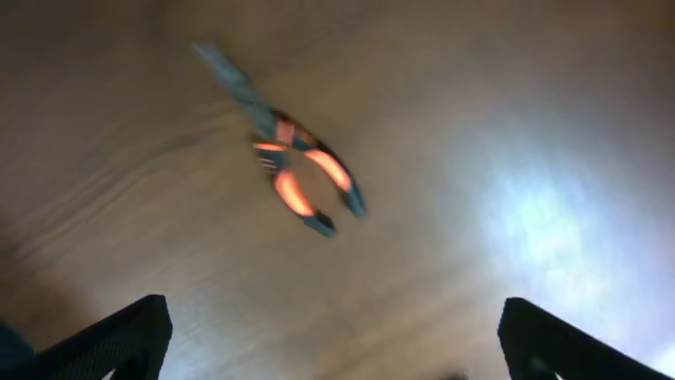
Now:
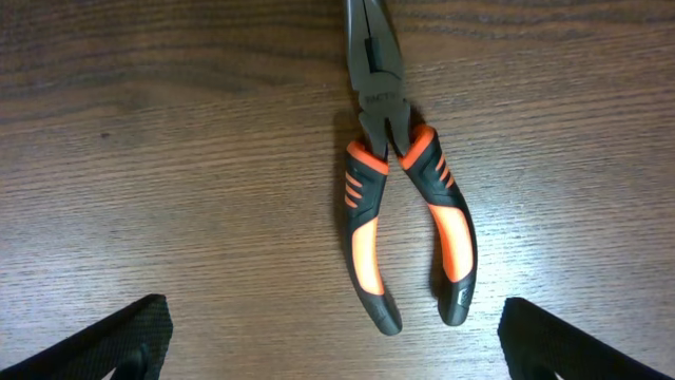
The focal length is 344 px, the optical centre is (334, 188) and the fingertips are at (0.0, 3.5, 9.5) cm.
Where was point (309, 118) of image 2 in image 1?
[234, 143]
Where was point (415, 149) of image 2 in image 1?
[285, 131]
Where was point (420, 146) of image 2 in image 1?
[287, 129]
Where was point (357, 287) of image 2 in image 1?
[298, 215]
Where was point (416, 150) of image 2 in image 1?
[286, 132]
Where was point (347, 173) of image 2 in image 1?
[260, 158]
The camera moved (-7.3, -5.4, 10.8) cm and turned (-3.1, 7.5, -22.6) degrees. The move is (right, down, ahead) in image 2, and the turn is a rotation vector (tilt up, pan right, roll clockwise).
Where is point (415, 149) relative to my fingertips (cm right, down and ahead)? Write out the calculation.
Match in image 1: (285, 131)
Lens distortion: small
With the camera's turn undone = (285, 131) rotated by (3.1, -7.5, 22.6) degrees = (269, 87)
Shift in x = 269 - 415 = -146 px
Pixels from centre = 269 - 334 = -65 px
Depth = (focal length × move right - pixels from centre × move ahead) / shift = (344 × (-7.3) - (-65) × 10.8) / (-146) = (-2511.2 - (-702)) / (-146) = -1809.2 / (-146) = 12.4 cm
Right of the camera = (x - centre x) × depth / focal length = (415 - 334) × 12.4 / 344 = 2.9 cm
Down from the camera = (y - centre y) × depth / focal length = (149 - 188) × 12.4 / 344 = -1.4 cm
Offset = (right, down, depth) - fingertips = (2.9, -1.4, 12.4) - (0.0, 3.5, 9.5) = (2.9, -4.9, 2.9) cm
Between the fingers? no
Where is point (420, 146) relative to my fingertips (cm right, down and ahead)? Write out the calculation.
Match in image 1: (287, 129)
Lens distortion: small
With the camera's turn undone = (287, 129) rotated by (3.1, -7.5, 22.6) degrees = (272, 86)
Shift in x = 272 - 420 = -148 px
Pixels from centre = 272 - 334 = -62 px
Depth = (focal length × move right - pixels from centre × move ahead) / shift = (344 × (-7.3) - (-62) × 10.8) / (-148) = (-2511.2 - (-669.6)) / (-148) = -1841.6 / (-148) = 12.4 cm
Right of the camera = (x - centre x) × depth / focal length = (420 - 334) × 12.4 / 344 = 3.1 cm
Down from the camera = (y - centre y) × depth / focal length = (146 - 188) × 12.4 / 344 = -1.5 cm
Offset = (right, down, depth) - fingertips = (3.1, -1.5, 12.4) - (0.0, 3.5, 9.5) = (3.1, -5.0, 2.9) cm
Between the fingers? no
